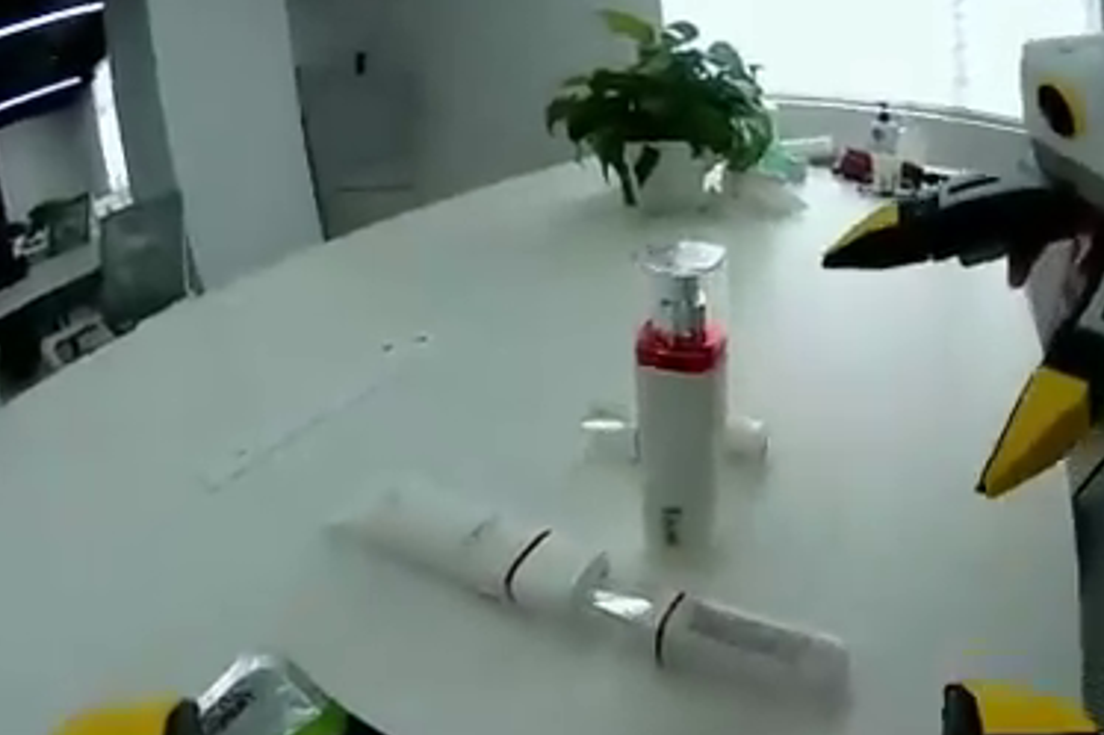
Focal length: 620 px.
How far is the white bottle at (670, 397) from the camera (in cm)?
28.4
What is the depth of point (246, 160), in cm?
242.8
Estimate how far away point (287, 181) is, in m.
2.644
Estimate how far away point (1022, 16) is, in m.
1.454
